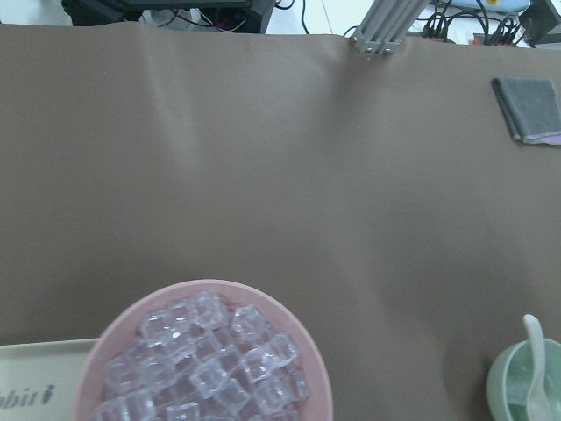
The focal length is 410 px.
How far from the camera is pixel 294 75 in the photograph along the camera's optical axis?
57.5 cm

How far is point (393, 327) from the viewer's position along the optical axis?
48.7 cm

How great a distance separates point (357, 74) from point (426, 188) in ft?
0.647

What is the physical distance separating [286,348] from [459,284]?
285mm

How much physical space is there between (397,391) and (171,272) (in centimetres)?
28.6

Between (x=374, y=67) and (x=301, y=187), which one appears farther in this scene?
(x=374, y=67)

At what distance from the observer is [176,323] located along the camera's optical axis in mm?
357

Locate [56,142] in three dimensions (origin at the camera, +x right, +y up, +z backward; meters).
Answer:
(-0.247, 0.078, -0.449)

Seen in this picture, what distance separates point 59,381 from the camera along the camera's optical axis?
14.69 inches

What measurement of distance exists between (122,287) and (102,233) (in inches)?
2.40

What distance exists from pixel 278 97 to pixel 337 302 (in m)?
0.281

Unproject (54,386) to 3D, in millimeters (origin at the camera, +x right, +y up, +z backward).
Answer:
(-207, -159, -371)

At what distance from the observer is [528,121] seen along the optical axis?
0.669m

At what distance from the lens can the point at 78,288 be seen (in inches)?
15.96

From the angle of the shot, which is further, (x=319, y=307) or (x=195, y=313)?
(x=319, y=307)

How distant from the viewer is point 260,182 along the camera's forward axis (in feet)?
1.649

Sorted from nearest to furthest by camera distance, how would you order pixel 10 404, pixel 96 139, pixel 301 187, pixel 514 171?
pixel 10 404
pixel 96 139
pixel 301 187
pixel 514 171

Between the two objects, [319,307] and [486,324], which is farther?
[486,324]

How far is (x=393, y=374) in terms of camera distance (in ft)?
1.533

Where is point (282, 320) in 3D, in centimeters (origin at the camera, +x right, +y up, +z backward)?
(0.2, -9.6, -36.4)

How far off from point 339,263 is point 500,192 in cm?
29.7

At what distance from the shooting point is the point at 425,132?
24.01 inches

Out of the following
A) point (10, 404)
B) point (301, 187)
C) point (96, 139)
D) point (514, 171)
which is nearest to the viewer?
point (10, 404)
